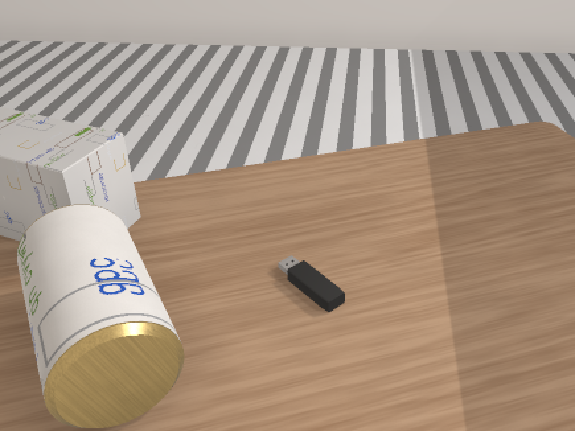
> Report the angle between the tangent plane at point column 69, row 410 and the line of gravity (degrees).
0
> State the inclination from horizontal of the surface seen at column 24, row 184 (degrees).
90
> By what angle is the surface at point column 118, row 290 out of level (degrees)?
21
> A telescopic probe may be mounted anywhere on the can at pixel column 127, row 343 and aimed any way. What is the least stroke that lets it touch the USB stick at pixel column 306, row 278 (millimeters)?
87
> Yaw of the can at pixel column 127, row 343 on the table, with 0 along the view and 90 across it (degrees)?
25
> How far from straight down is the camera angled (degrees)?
54
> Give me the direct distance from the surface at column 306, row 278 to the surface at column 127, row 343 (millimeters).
133
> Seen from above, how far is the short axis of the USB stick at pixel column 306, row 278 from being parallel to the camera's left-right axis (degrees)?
36
